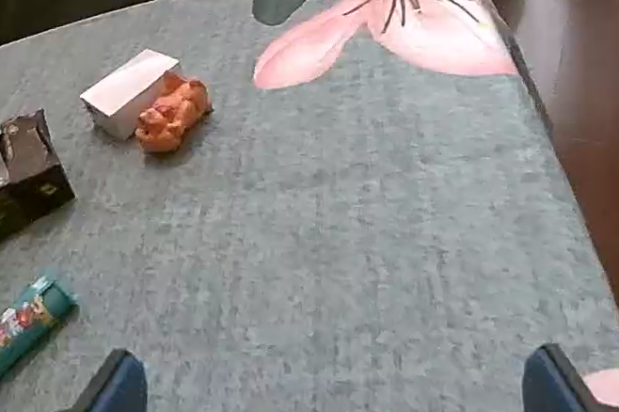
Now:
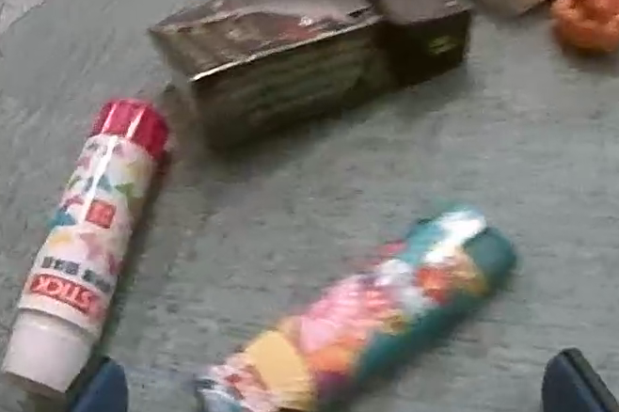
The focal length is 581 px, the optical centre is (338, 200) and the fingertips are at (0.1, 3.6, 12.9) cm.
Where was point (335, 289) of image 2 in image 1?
out of view
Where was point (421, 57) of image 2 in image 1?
[40, 197]
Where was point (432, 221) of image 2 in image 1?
[32, 285]
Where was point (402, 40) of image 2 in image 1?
[22, 191]
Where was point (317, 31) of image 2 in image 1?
out of view
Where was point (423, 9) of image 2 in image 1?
[33, 169]
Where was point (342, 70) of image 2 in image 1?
out of view
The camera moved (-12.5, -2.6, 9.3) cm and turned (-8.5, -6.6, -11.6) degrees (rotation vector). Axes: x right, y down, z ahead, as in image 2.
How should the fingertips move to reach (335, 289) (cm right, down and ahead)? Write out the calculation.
Same point in image 1: out of view, so can't triangulate
Depth by eye: about 13.0 cm
Right of the camera = (x - centre x) * depth / focal length = (335 - 338) * 13.0 / 581 = -0.1 cm
Down from the camera = (y - centre y) * depth / focal length = (289 - 200) * 13.0 / 581 = 2.0 cm
Offset = (right, down, depth) - fingertips = (-0.1, 2.0, 13.0) - (0.1, 3.6, 12.9) = (-0.2, -1.6, 0.1) cm
Between the fingers? maybe
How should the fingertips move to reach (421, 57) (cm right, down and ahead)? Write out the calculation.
Same point in image 1: (40, 197)
Lens distortion: too large to triangulate
Depth by eye: about 16.9 cm
Right of the camera: about 2.5 cm
Down from the camera: about -4.3 cm
Offset = (right, down, depth) - fingertips = (2.5, -4.3, 16.9) - (0.1, 3.6, 12.9) = (2.4, -7.9, 4.0) cm
Between the fingers? no
